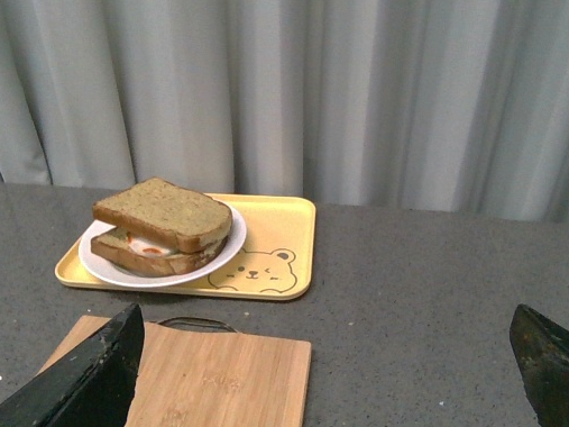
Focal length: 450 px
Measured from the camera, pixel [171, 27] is 586 mm away.
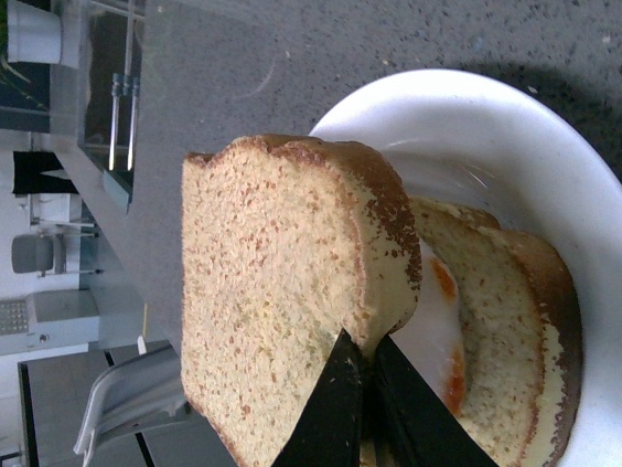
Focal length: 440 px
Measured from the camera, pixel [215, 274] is 163 mm away.
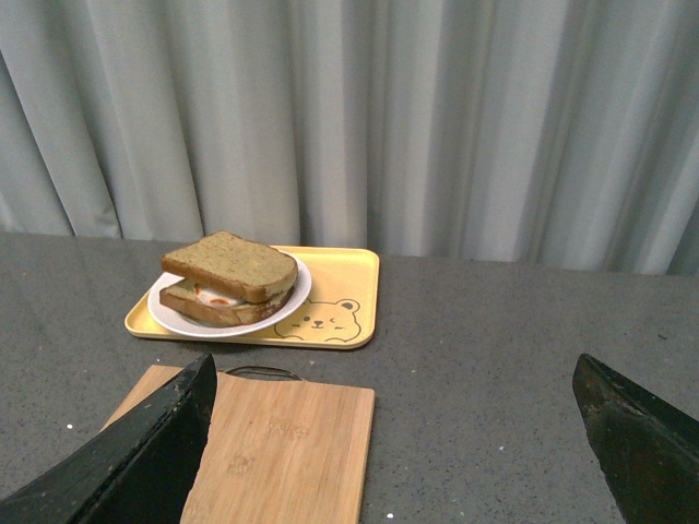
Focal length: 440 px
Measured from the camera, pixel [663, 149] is 598 mm away.
